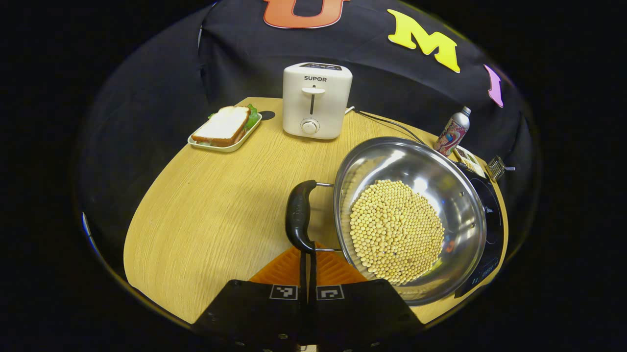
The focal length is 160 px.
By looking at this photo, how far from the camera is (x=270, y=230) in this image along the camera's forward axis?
0.575 feet

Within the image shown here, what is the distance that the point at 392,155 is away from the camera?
232mm

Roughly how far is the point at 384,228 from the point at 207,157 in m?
0.317

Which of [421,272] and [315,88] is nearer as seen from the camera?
[421,272]

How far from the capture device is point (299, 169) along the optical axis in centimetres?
24.4

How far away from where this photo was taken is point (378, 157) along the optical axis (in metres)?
0.227

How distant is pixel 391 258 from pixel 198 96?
743 millimetres

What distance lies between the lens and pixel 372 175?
0.231m

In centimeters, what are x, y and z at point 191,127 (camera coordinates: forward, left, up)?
(43.8, 46.7, 22.1)

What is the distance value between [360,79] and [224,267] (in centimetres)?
66.4

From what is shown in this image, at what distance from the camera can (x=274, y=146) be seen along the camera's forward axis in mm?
272

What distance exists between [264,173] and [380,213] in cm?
18.3

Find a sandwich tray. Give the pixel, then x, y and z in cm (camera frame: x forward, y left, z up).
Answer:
(226, 148), at (23.6, 14.8, 5.8)

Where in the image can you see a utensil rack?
(497,167)

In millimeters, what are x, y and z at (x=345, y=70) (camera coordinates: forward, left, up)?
(213, -59, 220)

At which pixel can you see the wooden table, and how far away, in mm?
(210, 210), 179 mm

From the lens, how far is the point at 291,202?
0.134m

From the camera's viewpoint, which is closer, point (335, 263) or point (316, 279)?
point (316, 279)

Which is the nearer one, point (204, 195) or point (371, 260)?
point (371, 260)

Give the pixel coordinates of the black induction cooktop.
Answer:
(491, 214)

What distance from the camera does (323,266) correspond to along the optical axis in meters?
0.099

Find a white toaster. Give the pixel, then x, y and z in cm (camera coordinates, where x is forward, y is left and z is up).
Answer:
[317,100], at (22.4, -0.7, 14.3)

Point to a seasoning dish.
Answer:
(470, 161)
